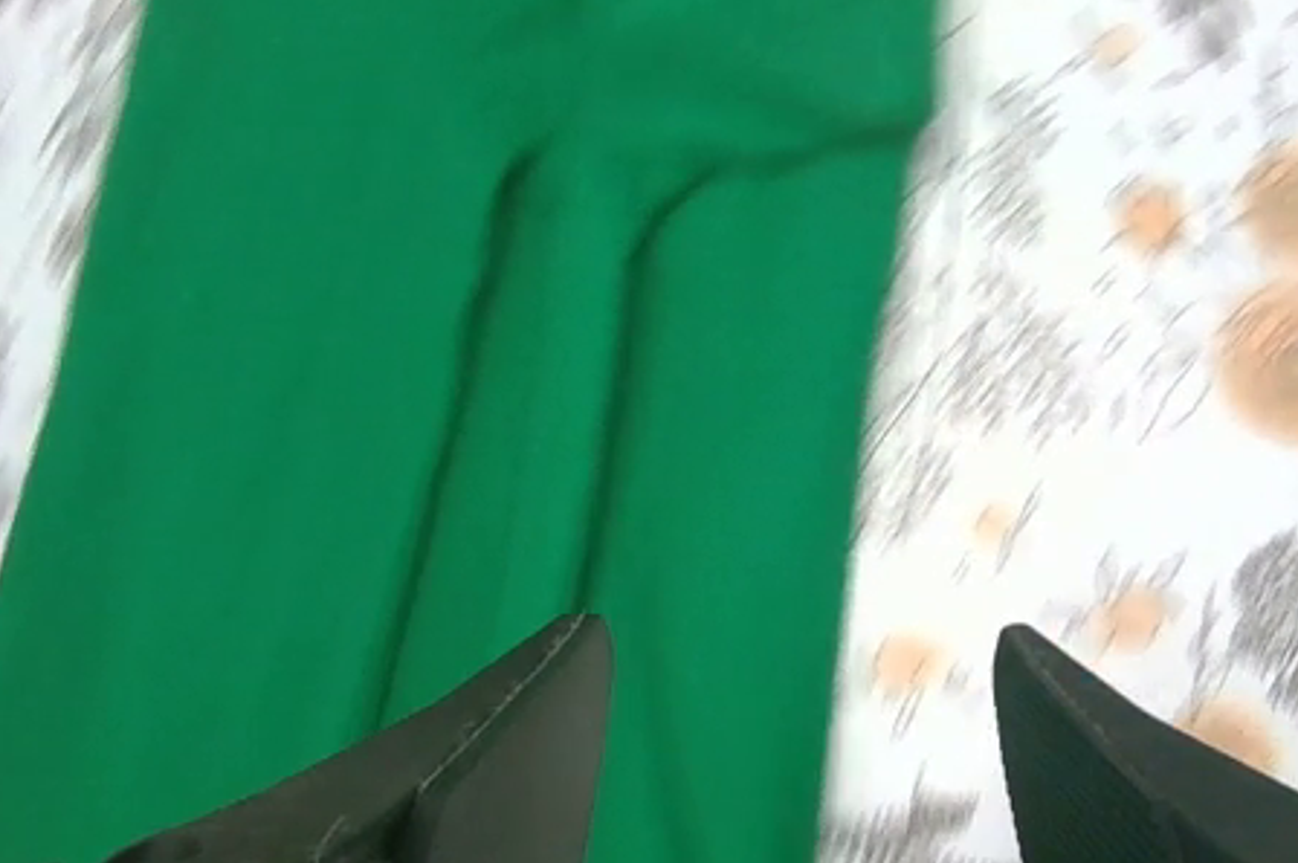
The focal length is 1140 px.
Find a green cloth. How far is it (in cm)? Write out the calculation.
Pixel: (473, 317)
Endpoints: (52, 401), (846, 513)
Apparent size = sqrt((846 - 52)**2 + (513 - 401)**2) = 802 px
Actual size ~ 22.5 cm
Distance = focal length * actual size / apparent size = 1140 * 22.5 / 802 = 32.0 cm
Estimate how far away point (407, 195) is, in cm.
30.7
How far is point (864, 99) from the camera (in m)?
0.298
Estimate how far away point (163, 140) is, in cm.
31.9
